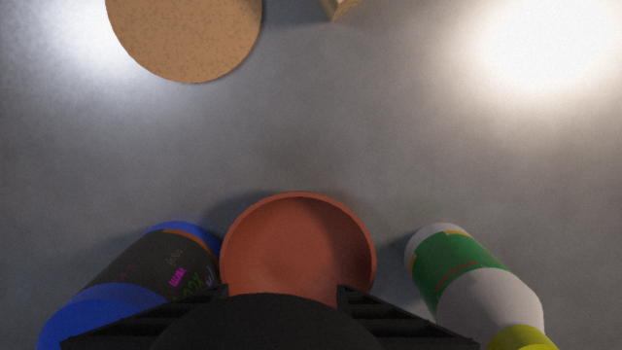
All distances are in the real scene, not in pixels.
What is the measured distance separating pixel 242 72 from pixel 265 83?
0.054 ft

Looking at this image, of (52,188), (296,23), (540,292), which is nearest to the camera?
(296,23)

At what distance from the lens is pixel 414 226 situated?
26.2 cm

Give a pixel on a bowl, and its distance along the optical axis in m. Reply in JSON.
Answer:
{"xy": [297, 248], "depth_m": 0.260}

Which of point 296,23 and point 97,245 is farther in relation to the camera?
point 97,245

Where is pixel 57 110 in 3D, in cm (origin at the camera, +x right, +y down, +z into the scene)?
(-16.6, -4.2, 23.8)

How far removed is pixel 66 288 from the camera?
26.8cm

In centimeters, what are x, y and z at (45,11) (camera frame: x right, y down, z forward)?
(-16.4, -10.1, 22.4)

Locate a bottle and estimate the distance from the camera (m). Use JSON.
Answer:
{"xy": [139, 280], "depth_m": 0.180}

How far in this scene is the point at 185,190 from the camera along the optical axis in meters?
0.252

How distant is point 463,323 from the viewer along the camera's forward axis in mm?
181

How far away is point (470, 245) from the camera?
0.224 metres

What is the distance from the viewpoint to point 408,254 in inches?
10.14

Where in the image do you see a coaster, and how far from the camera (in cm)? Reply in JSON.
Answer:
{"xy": [186, 35], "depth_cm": 22.5}

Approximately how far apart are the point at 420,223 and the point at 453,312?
84 millimetres

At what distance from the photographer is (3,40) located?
0.228 m

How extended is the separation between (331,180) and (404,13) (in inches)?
4.61

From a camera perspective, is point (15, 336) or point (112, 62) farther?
point (15, 336)

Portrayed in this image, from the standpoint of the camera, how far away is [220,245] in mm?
263

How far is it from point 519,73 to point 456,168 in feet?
0.240
